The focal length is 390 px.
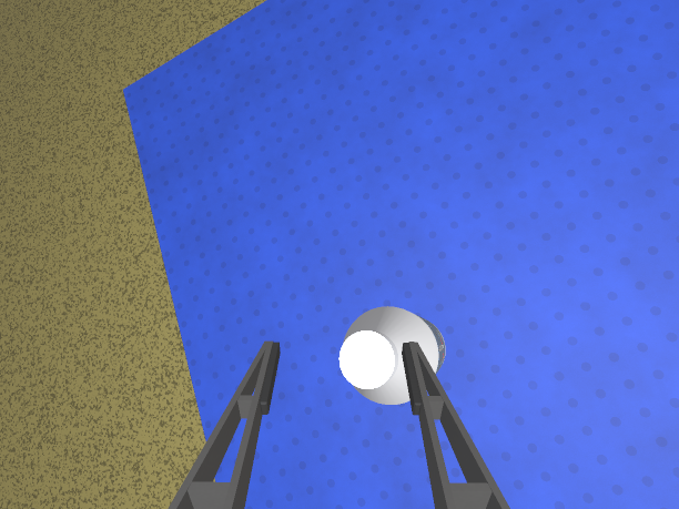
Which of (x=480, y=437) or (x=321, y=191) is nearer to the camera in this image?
(x=480, y=437)

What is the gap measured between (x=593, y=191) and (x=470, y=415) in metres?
0.247

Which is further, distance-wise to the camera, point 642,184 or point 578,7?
point 578,7

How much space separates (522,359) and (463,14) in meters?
0.392

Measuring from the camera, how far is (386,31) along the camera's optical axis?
482 millimetres

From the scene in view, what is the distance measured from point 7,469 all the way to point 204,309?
1.904m

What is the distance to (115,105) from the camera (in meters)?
1.896

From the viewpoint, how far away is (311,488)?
0.399 metres

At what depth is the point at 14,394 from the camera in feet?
5.648

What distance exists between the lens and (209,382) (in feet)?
1.502

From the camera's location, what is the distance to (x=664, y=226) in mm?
352

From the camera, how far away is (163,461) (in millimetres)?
1442

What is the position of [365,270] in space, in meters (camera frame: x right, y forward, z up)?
(0.029, 0.428, -0.017)

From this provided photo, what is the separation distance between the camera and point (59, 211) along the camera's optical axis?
6.126 feet

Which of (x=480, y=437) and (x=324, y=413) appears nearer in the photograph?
(x=480, y=437)

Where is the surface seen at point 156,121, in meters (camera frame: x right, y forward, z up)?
(-0.263, 0.566, 0.192)

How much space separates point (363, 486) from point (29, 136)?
2.474 meters
